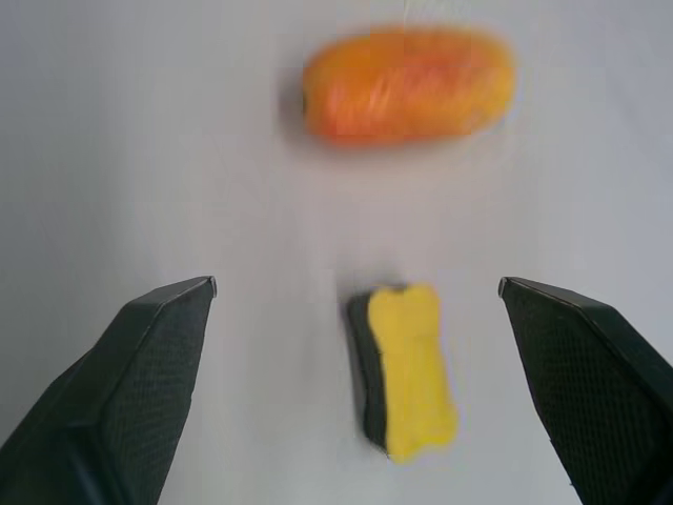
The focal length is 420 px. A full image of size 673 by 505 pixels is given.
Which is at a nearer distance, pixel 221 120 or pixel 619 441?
pixel 619 441

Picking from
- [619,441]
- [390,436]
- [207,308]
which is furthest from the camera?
[390,436]

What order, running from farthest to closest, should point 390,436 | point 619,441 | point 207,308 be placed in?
point 390,436, point 207,308, point 619,441

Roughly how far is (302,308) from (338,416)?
0.165ft

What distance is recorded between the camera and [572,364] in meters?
0.072

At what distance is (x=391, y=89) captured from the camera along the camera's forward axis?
0.574ft

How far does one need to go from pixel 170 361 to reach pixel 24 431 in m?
0.023

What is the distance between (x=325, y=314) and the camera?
0.630ft

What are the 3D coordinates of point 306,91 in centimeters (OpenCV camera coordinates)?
(-1.1, -7.0, 18.0)

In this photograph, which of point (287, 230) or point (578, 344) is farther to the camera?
point (287, 230)

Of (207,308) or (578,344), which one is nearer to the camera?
(578,344)

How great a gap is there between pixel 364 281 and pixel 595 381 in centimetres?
13.8

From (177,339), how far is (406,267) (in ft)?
0.485

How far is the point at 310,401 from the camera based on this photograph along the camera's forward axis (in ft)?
0.597

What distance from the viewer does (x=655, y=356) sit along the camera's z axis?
62 millimetres

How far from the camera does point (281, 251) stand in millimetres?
190

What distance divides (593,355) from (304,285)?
0.448 feet

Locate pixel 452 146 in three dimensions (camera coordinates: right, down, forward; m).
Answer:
(0.068, -0.059, 0.231)

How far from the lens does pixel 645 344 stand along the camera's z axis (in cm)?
6.4

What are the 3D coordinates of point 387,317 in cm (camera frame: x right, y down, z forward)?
(2.4, 2.8, 17.9)

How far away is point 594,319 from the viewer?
0.225 feet

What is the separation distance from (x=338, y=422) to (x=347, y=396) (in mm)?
12

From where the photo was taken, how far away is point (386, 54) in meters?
0.177
